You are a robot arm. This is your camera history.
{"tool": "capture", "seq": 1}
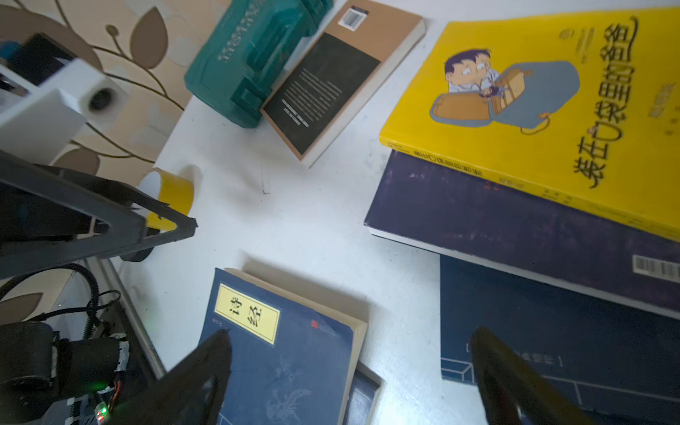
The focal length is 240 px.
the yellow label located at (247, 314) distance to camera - 25 cm.
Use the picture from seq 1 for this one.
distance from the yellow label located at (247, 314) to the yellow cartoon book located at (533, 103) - 31 cm.
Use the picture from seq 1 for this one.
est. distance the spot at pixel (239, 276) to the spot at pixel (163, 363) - 20 cm.
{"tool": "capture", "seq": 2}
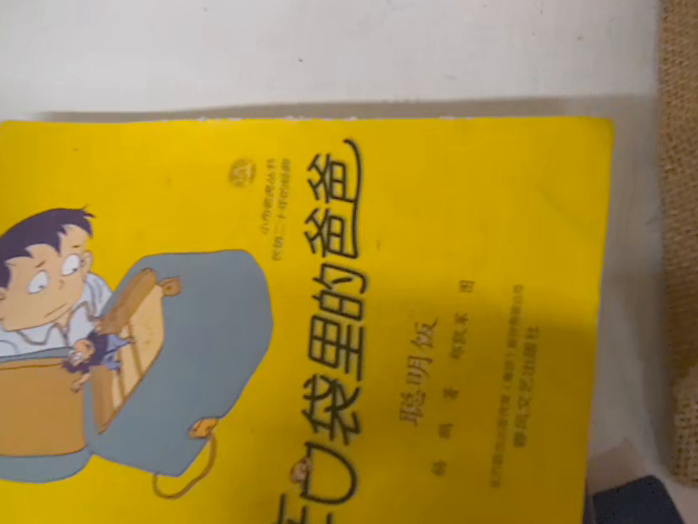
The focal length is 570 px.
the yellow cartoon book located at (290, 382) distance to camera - 15 cm.
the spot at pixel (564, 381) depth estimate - 13 cm.
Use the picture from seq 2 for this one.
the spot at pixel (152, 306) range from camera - 17 cm.
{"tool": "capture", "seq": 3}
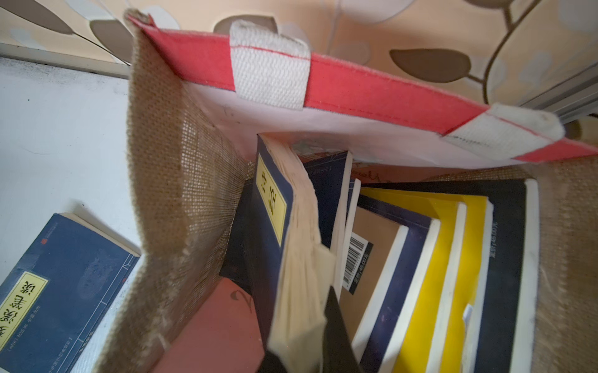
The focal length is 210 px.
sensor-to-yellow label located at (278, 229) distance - 12 cm.
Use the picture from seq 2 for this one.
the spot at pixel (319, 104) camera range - 22 cm.
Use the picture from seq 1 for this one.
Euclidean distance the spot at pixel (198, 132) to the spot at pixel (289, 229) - 33 cm.
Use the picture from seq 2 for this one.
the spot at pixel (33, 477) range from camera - 15 cm.
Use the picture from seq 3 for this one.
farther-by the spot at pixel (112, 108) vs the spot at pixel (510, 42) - 14 cm.
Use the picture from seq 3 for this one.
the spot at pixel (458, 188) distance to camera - 17 cm.
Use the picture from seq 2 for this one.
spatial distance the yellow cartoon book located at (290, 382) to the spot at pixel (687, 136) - 13 cm.
